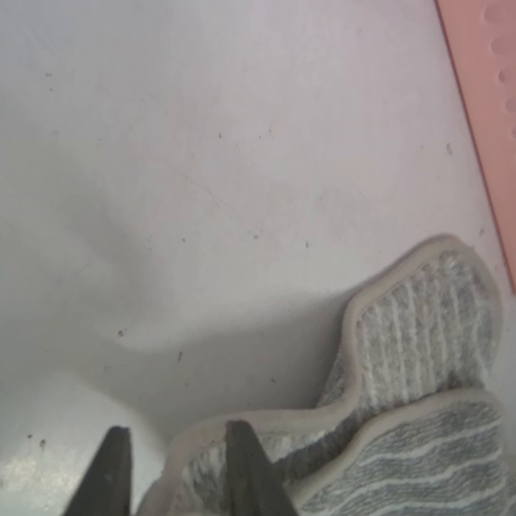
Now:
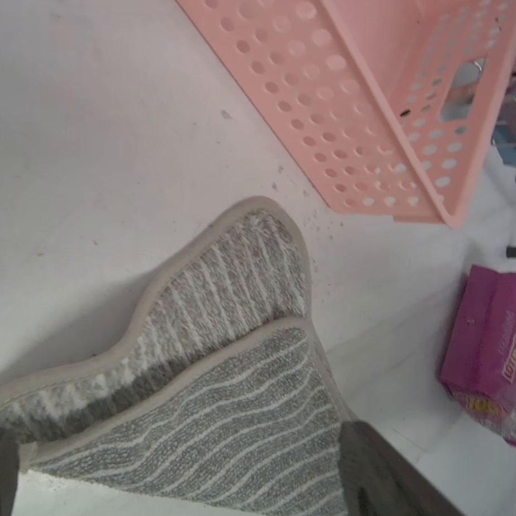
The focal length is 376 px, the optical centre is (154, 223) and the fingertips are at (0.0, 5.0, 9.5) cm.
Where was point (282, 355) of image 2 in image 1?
[468, 436]
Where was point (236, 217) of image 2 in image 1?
[432, 253]
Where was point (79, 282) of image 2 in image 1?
[281, 282]
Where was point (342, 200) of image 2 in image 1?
out of view
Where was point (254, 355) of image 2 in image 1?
[430, 427]
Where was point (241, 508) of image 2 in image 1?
out of view
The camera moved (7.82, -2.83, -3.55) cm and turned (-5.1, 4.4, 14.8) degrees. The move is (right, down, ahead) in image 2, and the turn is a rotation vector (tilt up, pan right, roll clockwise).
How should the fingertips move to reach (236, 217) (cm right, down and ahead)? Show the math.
Match in image 1: (432, 253)
Lens distortion: small
Without the rotation = (432, 253) rotated by (5.1, -4.4, -14.8) degrees = (386, 154)
Disparity in x = 386 − 236 = 150 px
Pixels from centre = 386 − 154 = 232 px
Depth = (focal length × move right − pixels from centre × move ahead) / disparity = (376 × 7.82 − 232 × (-3.55)) / 150 = (2940.32 − (-823.6)) / 150 = 3763.92 / 150 = 25.1 cm
Right of the camera = (x − centre x) × depth / focal length = (236 − 154) × 25.1 / 376 = 5.5 cm
Down from the camera = (y − centre y) × depth / focal length = (217 − 223) × 25.1 / 376 = -0.4 cm
Offset = (right, down, depth) − fingertips = (5.5, -0.4, 25.1) − (0.0, 5.0, 9.5) = (5.5, -5.4, 15.6) cm
Between the fingers? no
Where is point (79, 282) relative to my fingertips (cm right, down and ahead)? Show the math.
Match in image 1: (281, 282)
Lens distortion: small
Without the rotation = (281, 282) rotated by (5.1, -4.4, -14.8) degrees = (255, 218)
Disparity in x = 255 − 79 = 176 px
Pixels from centre = 255 − 154 = 101 px
Depth = (focal length × move right − pixels from centre × move ahead) / disparity = (376 × 7.82 − 101 × (-3.55)) / 176 = (2940.32 − (-358.55)) / 176 = 3298.87 / 176 = 18.7 cm
Right of the camera ≈ -3.8 cm
Down from the camera ≈ 2.8 cm
Offset = (right, down, depth) − fingertips = (-3.8, 2.8, 18.7) − (0.0, 5.0, 9.5) = (-3.8, -2.2, 9.2) cm
Between the fingers? no
